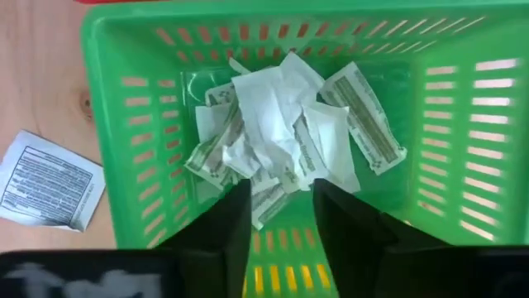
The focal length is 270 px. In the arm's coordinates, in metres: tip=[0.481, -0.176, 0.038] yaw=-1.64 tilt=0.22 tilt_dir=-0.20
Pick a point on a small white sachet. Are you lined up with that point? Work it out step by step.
Small white sachet: pixel (345, 91)
Where the gripper would land: (283, 179)
Offset right in the picture ≈ 0.031 m
Offset up in the picture ≈ 0.043 m
Picture right, in the arm's axes = (cos(yaw), sin(yaw)) = (cos(-1.64), sin(-1.64)) = (-0.069, -0.998)
Picture up, in the arm's axes = (-sin(yaw), cos(yaw)) = (0.998, -0.069)
Move = offset right × picture right + offset up × picture up = 0.031 × (-0.069, -0.998) + 0.043 × (0.998, -0.069) = (0.041, -0.034) m
Goal = tip + move = (0.481, -0.176) + (0.041, -0.034) = (0.522, -0.210) m
Length of the move = √(0.041² + (-0.034)²) = 0.053 m
Lined up (within 0.02 m)? 0.053 ≥ 0.02, so no
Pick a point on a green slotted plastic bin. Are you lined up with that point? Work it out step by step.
Green slotted plastic bin: pixel (438, 52)
Where the gripper would land: (283, 179)
Offset right in the picture ≈ 0.073 m
Offset up in the picture ≈ 0.061 m
Picture right, in the arm's axes = (cos(yaw), sin(yaw)) = (cos(-1.64), sin(-1.64)) = (-0.069, -0.998)
Picture up, in the arm's axes = (-sin(yaw), cos(yaw)) = (0.998, -0.069)
Move = offset right × picture right + offset up × picture up = 0.073 × (-0.069, -0.998) + 0.061 × (0.998, -0.069) = (0.056, -0.077) m
Goal = tip + move = (0.481, -0.176) + (0.056, -0.077) = (0.537, -0.253) m
Length of the move = √(0.056² + (-0.077)²) = 0.095 m
Lined up (within 0.02 m)? 0.095 ≥ 0.02, so no
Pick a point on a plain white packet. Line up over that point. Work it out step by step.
Plain white packet: pixel (326, 117)
Where the gripper would land: (283, 179)
Offset right in the picture ≈ 0.020 m
Offset up in the picture ≈ 0.030 m
Picture right, in the arm's axes = (cos(yaw), sin(yaw)) = (cos(-1.64), sin(-1.64)) = (-0.069, -0.998)
Picture up, in the arm's axes = (-sin(yaw), cos(yaw)) = (0.998, -0.069)
Move = offset right × picture right + offset up × picture up = 0.020 × (-0.069, -0.998) + 0.030 × (0.998, -0.069) = (0.029, -0.022) m
Goal = tip + move = (0.481, -0.176) + (0.029, -0.022) = (0.510, -0.198) m
Length of the move = √(0.029² + (-0.022)²) = 0.036 m
Already lined up (within 0.02 m)? 0.036 ≥ 0.02, so no
